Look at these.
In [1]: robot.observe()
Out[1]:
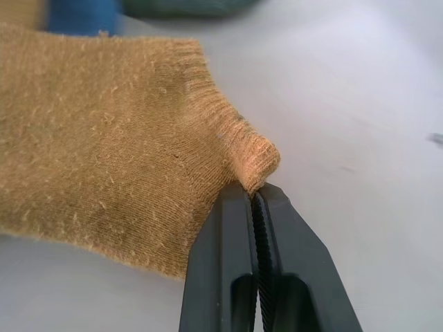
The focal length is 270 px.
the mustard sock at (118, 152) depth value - 9 cm
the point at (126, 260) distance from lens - 8 cm
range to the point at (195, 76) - 11 cm
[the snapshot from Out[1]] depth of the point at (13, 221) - 8 cm
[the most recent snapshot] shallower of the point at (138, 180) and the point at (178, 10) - The point at (138, 180)
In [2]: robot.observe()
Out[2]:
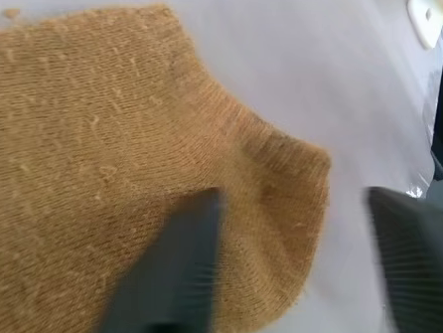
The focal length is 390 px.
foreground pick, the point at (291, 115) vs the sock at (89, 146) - The sock at (89, 146)
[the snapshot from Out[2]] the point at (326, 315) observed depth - 14 cm
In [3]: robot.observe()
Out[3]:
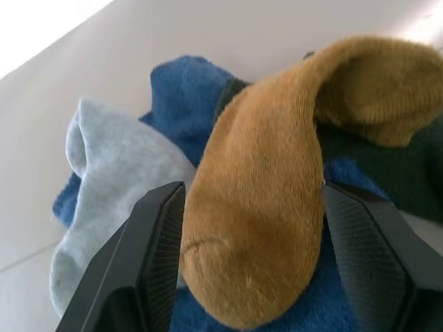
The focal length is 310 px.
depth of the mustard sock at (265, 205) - 11 cm
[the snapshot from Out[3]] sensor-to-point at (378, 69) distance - 10 cm
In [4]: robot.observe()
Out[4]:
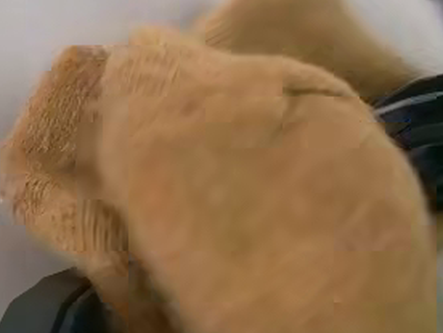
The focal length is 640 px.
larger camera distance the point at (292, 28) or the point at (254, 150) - The point at (292, 28)
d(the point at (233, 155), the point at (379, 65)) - 9 cm
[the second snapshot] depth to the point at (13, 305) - 7 cm
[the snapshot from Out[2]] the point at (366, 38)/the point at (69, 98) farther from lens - The point at (366, 38)
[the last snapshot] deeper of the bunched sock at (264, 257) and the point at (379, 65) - The point at (379, 65)
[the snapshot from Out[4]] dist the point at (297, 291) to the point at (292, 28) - 9 cm
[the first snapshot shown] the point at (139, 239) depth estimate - 9 cm
